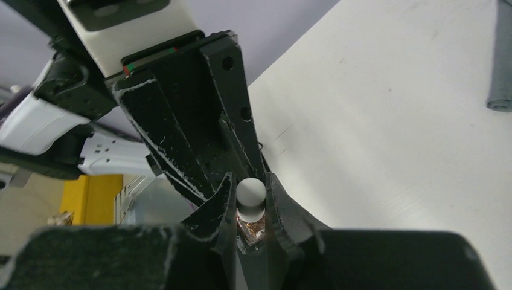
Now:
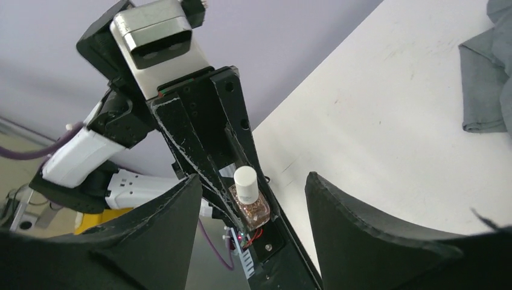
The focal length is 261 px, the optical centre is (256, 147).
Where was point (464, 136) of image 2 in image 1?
[486, 114]
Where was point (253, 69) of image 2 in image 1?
[248, 16]
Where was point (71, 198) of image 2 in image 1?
[38, 165]
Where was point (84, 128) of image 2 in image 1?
[31, 95]
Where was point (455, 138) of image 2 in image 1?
[475, 116]
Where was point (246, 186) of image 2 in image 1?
moved
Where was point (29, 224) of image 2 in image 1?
[2, 184]
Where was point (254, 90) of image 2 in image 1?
[248, 41]
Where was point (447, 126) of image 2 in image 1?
[468, 101]
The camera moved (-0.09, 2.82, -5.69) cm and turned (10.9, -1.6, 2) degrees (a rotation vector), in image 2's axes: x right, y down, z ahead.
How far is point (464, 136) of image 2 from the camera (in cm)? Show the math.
In image 1: (486, 114)
Lens distortion: small
Without the rotation = (486, 114) rotated by (-10.9, 1.6, -2) degrees = (497, 155)
Shift in x = 497 − 464 = 33 px
Pixels from centre = 497 − 256 = 241 px
Depth = (focal length × move right − pixels from centre × move ahead) / shift = (261 × (-0.09) − 241 × (-5.69)) / 33 = (-23.49 − (-1371.29)) / 33 = 1347.8 / 33 = 40.8 cm
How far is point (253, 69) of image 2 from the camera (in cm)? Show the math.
In image 1: (248, 16)
Lens distortion: small
Without the rotation = (248, 16) rotated by (-10.9, 1.6, -2) degrees = (252, 74)
Shift in y = 74 − 69 = 5 px, too small to triangulate
Depth by eye ≈ 73.3 cm
